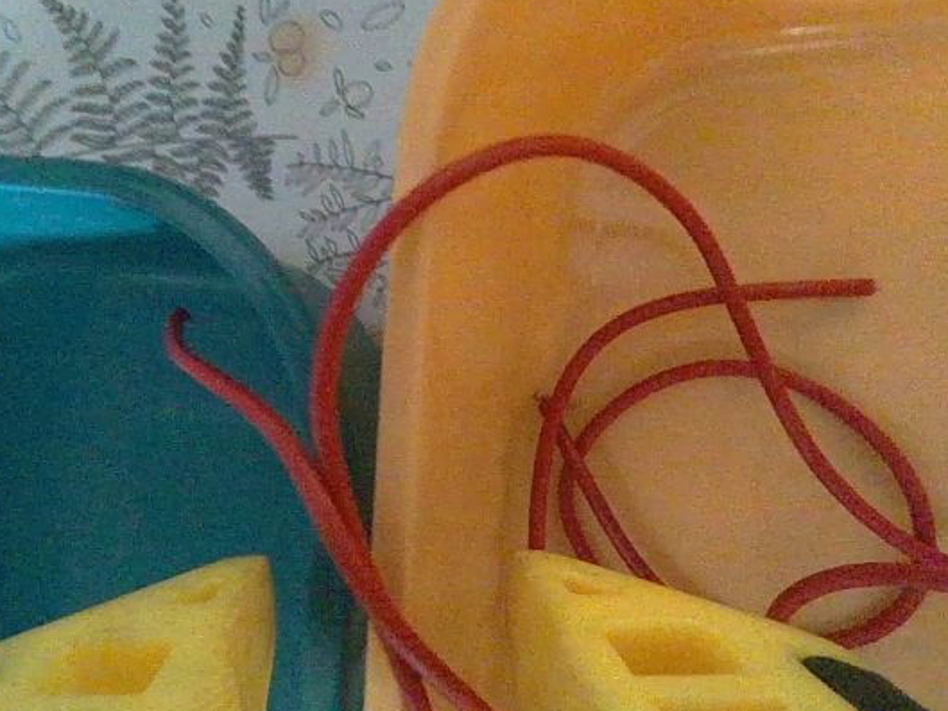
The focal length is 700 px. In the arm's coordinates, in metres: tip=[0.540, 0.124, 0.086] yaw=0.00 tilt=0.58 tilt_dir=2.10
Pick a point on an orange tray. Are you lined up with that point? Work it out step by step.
Orange tray: pixel (807, 72)
Where the gripper would land: (390, 588)
Offset right in the image ≈ 0.066 m
Offset up in the image ≈ 0.083 m
Image right, in the arm's axes = (cos(yaw), sin(yaw)) = (cos(0.00), sin(0.00)) = (1.000, 0.000)
Image up, in the arm's axes = (-sin(yaw), cos(yaw)) = (0.000, 1.000)
Move = offset right × image right + offset up × image up = 0.066 × (1.000, 0.000) + 0.083 × (0.000, 1.000) = (0.066, 0.083) m
Goal = tip + move = (0.540, 0.124) + (0.066, 0.083) = (0.606, 0.207) m
Distance to move = √(0.066² + 0.083²) = 0.106 m
Lined up (within 0.02 m)? 0.106 ≥ 0.02, so no
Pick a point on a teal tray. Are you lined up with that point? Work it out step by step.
Teal tray: pixel (36, 412)
Where the gripper would land: (390, 588)
Offset right in the image ≈ -0.118 m
Offset up in the image ≈ 0.019 m
Image right, in the arm's axes = (cos(yaw), sin(yaw)) = (cos(0.00), sin(0.00)) = (1.000, 0.000)
Image up, in the arm's axes = (-sin(yaw), cos(yaw)) = (0.000, 1.000)
Move = offset right × image right + offset up × image up = -0.118 × (1.000, 0.000) + 0.019 × (0.000, 1.000) = (-0.118, 0.019) m
Goal = tip + move = (0.540, 0.124) + (-0.118, 0.019) = (0.422, 0.143) m
Distance to move = √((-0.118)² + 0.019²) = 0.120 m
Lined up (within 0.02 m)? 0.120 ≥ 0.02, so no
